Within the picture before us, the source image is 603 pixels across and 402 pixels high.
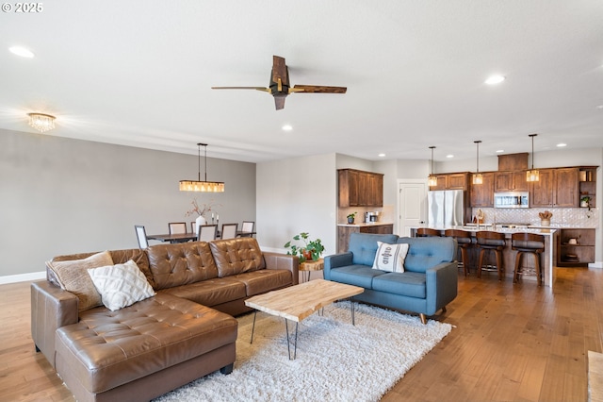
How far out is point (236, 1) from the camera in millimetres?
2035

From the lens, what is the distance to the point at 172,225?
23.3 feet

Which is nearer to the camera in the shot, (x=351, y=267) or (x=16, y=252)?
(x=351, y=267)

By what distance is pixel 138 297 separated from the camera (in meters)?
2.96

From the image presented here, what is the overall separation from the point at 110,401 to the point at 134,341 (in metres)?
0.35

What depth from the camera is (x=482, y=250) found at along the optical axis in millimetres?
5992

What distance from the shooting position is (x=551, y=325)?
3.62m

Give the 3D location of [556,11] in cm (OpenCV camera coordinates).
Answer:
(173, -128, 212)

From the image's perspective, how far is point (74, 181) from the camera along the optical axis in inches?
252

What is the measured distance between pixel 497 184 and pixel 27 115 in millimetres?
9998

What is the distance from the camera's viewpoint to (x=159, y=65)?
9.70ft

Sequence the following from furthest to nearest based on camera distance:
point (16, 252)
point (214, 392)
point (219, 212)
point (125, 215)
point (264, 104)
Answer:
point (219, 212) > point (125, 215) > point (16, 252) > point (264, 104) > point (214, 392)

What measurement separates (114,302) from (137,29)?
2273 millimetres

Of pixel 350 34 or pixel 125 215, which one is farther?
pixel 125 215

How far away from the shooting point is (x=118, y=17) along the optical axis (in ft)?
7.24

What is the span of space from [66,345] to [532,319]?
4.75m

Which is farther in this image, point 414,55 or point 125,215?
point 125,215

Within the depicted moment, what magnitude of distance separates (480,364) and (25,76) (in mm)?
5217

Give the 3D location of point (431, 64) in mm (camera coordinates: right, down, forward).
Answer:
(1212, -1273, 2922)

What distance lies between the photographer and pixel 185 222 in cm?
797

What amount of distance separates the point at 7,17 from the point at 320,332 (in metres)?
3.71

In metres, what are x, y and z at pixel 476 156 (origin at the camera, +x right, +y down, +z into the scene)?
(4.74, -1.21, 8.47)

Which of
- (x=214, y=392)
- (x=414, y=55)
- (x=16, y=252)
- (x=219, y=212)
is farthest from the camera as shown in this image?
(x=219, y=212)
